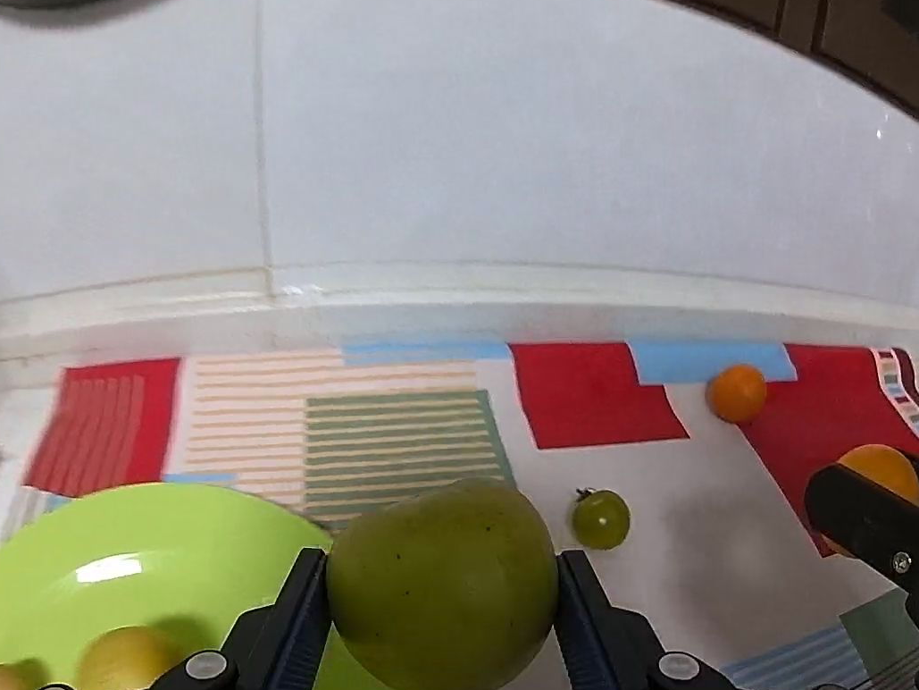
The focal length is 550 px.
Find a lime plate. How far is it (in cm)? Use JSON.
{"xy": [29, 602], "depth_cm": 18.7}
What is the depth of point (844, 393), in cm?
37.1
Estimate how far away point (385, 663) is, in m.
0.100
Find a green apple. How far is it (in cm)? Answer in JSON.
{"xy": [442, 588], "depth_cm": 9.6}
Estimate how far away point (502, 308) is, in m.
0.347
